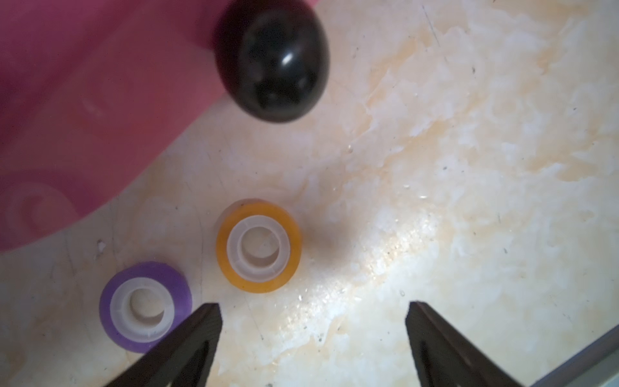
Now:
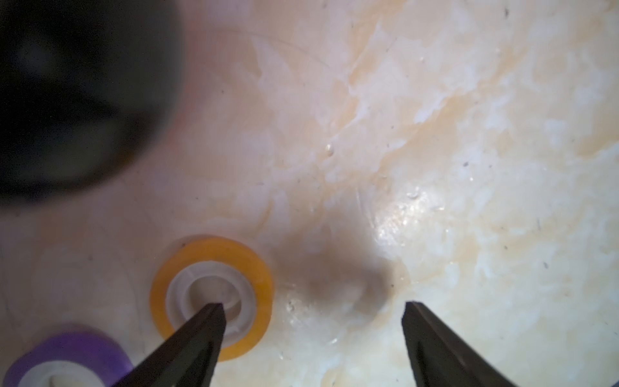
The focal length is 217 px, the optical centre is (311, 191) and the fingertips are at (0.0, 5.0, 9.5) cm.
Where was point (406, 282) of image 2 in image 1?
[399, 251]
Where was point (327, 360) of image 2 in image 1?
[335, 308]
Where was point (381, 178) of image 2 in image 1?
[384, 172]
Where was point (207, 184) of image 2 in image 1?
[264, 164]
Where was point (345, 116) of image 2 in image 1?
[362, 127]
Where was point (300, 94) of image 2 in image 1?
[334, 110]
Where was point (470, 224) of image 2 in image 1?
[447, 212]
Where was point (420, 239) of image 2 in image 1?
[410, 219]
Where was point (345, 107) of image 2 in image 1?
[363, 121]
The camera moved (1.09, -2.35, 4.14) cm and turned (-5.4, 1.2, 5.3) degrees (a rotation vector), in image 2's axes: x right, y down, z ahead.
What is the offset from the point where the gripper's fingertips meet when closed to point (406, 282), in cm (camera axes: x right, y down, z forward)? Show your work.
Same point in image 1: (399, 251)
Lens distortion: small
Corrected for the turn = (399, 251) rotated by (5.4, -1.2, -5.3) degrees = (396, 221)
Parallax in y = 221 − 282 = -61 px
Pixels from centre = 221 − 191 = 30 px
Depth = (focal length × move down − pixels from centre × move ahead) / parallax = (217 × (-2.35) − 30 × 4.14) / (-61) = (-509.95 − 124.2) / (-61) = -634.15 / (-61) = 10.4 cm
Right of the camera ≈ 4.6 cm
Down from the camera ≈ 4.1 cm
From the fingertips = (right, down, depth) − fingertips = (4.6, 4.1, 10.4) − (0.0, 5.0, 9.5) = (4.6, -0.9, 0.9) cm
If I closed now, would that point be between the fingertips? maybe
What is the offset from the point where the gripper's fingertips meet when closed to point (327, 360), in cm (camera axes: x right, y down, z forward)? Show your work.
Same point in image 1: (335, 308)
Lens distortion: small
Corrected for the turn = (335, 308) rotated by (5.4, -1.2, -5.3) degrees = (339, 280)
Parallax in y = 280 − 360 = -80 px
Pixels from centre = 280 − 191 = 89 px
Depth = (focal length × move down − pixels from centre × move ahead) / parallax = (217 × (-2.35) − 89 × 4.14) / (-80) = (-509.95 − 368.46) / (-80) = -878.41 / (-80) = 11.0 cm
Right of the camera ≈ 0.8 cm
Down from the camera ≈ 8.1 cm
From the fingertips = (right, down, depth) − fingertips = (0.8, 8.1, 11.0) − (0.0, 5.0, 9.5) = (0.8, 3.1, 1.5) cm
If I closed now, would that point be between the fingertips? no
